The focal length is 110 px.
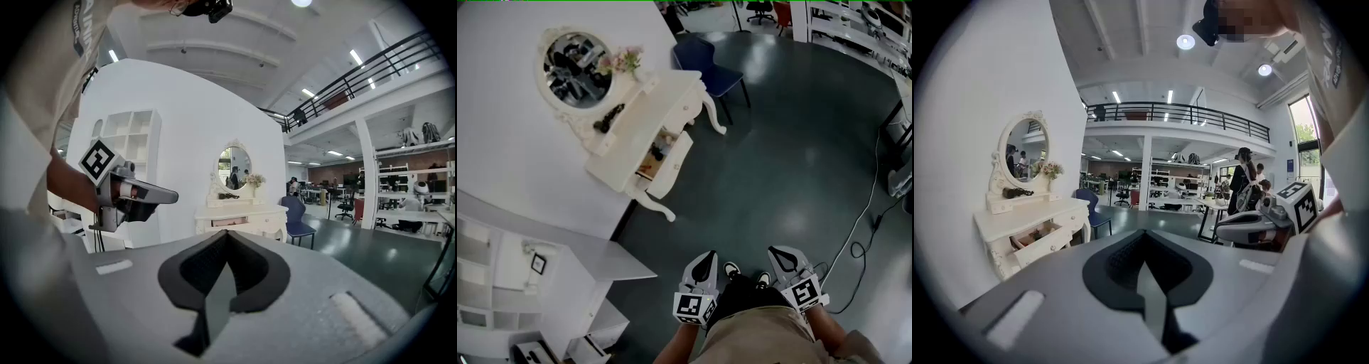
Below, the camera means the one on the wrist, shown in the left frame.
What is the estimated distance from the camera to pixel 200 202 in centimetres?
128.7

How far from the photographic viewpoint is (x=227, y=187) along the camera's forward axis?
1.312m

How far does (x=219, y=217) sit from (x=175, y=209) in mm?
665

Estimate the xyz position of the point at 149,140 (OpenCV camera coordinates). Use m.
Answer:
(-0.815, -0.414, 0.953)

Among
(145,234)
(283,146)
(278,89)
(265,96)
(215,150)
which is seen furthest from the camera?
(265,96)

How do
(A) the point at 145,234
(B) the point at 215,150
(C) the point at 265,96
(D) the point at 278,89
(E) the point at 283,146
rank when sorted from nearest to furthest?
(A) the point at 145,234
(B) the point at 215,150
(E) the point at 283,146
(D) the point at 278,89
(C) the point at 265,96

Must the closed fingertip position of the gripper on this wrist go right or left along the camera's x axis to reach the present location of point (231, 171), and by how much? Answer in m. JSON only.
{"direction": "right", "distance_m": 0.068}

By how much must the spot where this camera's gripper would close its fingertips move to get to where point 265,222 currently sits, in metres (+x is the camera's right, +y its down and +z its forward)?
(0.383, 0.364, 0.859)

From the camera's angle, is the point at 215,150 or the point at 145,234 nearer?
the point at 145,234

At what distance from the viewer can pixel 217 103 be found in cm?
132.4

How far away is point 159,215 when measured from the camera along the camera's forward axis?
1190mm

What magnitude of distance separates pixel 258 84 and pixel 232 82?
0.903m

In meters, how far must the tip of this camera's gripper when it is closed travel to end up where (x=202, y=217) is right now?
0.839

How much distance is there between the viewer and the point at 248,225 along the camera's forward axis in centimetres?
92.9

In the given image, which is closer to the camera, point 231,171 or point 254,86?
point 231,171

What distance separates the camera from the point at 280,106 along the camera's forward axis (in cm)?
368.2

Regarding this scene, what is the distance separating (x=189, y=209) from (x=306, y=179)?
5427mm

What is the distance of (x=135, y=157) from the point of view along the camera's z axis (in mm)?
985

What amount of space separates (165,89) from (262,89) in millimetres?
3574

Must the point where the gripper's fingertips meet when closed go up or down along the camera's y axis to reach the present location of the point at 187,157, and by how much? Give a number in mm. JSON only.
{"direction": "up", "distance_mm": 327}

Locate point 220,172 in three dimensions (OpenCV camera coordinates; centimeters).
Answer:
(-7.2, -9.1, 132.3)

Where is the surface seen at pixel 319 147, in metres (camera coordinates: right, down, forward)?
(3.531, -1.235, 3.291)

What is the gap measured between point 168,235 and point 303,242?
2029mm

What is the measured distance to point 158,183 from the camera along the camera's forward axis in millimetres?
1204

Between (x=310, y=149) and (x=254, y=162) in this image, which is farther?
(x=310, y=149)

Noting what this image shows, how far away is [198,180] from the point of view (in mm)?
1285

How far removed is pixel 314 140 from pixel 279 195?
8.852 feet
